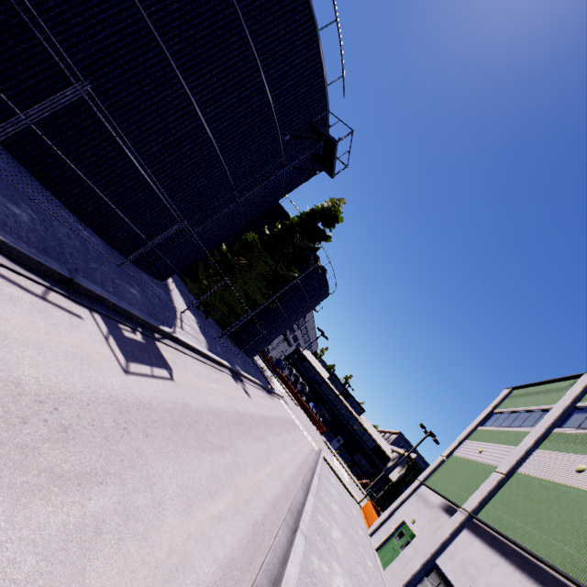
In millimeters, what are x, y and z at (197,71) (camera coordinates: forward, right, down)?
(10773, -3518, -8164)

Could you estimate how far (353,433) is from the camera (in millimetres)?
61312

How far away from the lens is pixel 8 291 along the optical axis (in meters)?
4.85

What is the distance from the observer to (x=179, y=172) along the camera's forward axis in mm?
12258

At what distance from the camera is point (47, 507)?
3021 millimetres

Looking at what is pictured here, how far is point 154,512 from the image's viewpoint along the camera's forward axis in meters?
4.30

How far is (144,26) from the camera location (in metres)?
9.65

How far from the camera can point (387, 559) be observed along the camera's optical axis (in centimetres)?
1634

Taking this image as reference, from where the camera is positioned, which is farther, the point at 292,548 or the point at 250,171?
the point at 250,171

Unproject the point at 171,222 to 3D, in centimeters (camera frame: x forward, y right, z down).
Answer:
(1358, -566, -329)

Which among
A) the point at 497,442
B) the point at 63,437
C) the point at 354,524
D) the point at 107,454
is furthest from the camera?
the point at 354,524

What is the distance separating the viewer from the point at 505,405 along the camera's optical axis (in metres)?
21.1

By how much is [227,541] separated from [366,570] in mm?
11547

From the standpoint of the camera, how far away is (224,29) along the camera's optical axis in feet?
34.9

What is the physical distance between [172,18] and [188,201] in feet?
20.3

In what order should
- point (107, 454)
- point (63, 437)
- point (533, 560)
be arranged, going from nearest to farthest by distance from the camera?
point (63, 437) < point (107, 454) < point (533, 560)

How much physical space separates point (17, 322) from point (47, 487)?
2670mm

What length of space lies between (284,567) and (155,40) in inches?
607

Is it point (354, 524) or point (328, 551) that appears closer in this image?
point (328, 551)

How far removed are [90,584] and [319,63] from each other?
55.2ft

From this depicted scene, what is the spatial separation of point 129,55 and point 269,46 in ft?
17.0

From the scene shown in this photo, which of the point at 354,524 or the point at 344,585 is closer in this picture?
the point at 344,585

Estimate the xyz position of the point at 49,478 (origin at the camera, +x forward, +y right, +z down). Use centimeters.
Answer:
(325, -271, 205)
